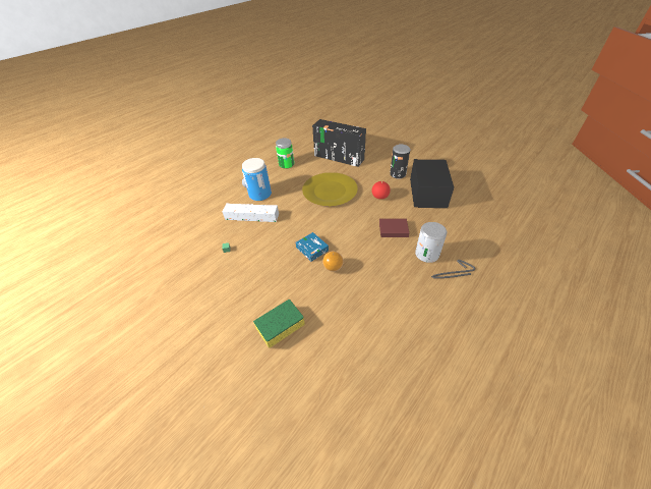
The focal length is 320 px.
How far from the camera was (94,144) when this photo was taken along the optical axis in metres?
1.608

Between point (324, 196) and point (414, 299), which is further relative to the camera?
point (324, 196)

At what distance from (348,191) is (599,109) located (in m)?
0.995

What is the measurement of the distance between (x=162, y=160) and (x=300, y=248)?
89.8 centimetres

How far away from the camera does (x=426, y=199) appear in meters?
1.146

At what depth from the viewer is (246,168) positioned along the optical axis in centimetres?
114.6

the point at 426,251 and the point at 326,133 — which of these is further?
the point at 326,133

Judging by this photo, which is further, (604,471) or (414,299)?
(414,299)

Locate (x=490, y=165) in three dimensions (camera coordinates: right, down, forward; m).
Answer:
(0.694, -0.331, 1.345)

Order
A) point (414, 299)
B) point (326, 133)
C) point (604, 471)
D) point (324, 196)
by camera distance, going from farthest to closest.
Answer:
point (326, 133), point (324, 196), point (414, 299), point (604, 471)

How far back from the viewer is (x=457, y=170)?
4.361 ft

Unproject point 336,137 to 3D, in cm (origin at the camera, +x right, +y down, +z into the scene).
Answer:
(4.4, -44.5, 132.7)

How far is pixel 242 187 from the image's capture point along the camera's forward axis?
4.280 ft

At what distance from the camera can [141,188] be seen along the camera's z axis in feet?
4.354

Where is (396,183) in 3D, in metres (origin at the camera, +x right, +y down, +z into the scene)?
(0.283, -0.242, 1.283)

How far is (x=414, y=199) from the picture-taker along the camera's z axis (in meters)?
1.176

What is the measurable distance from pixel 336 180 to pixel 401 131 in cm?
51.5

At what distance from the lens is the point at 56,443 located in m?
0.692

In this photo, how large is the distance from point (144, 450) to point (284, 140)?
3.647ft

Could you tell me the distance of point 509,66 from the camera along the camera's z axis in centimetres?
211.7

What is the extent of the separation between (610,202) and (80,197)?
2.033 metres

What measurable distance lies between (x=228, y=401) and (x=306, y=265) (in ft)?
1.424

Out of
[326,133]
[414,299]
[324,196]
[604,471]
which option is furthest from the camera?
[326,133]
